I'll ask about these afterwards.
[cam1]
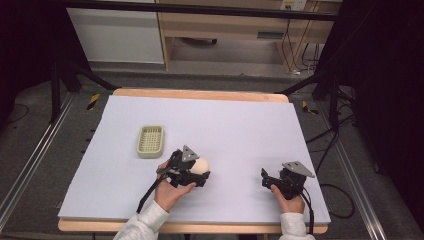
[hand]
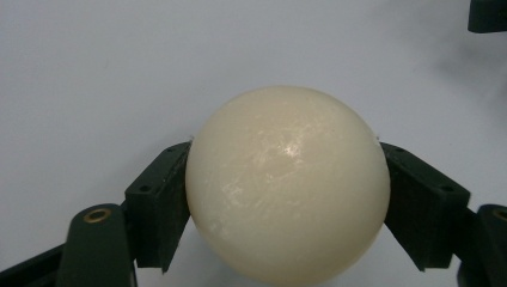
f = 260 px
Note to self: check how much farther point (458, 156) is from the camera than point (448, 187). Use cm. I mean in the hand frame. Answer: 10.4 centimetres.
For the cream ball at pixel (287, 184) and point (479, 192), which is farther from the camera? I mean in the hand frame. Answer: Point (479, 192).
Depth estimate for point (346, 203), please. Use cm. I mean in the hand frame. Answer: 6.9 centimetres.
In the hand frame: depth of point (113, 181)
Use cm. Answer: 15.2 centimetres.
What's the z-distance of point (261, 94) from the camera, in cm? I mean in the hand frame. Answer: 8.5 centimetres.
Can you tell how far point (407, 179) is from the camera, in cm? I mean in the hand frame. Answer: 7.7 centimetres.
